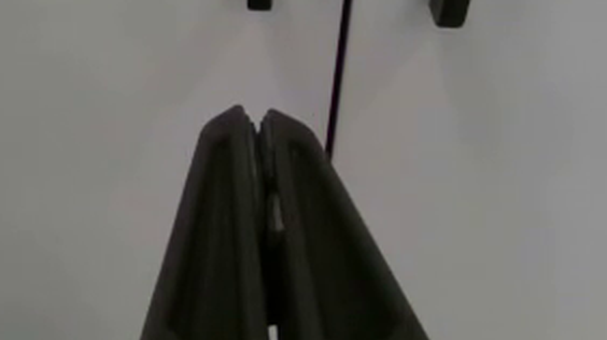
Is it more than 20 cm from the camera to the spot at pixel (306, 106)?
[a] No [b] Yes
[b] Yes
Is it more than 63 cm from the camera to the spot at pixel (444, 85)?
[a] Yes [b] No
[b] No
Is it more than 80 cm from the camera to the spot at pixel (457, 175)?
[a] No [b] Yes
[a] No
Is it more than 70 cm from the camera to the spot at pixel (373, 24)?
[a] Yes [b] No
[b] No
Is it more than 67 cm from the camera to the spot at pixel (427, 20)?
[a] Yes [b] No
[b] No
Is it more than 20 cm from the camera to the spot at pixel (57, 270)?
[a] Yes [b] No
[a] Yes
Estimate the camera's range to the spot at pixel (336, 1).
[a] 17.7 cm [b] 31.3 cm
[b] 31.3 cm
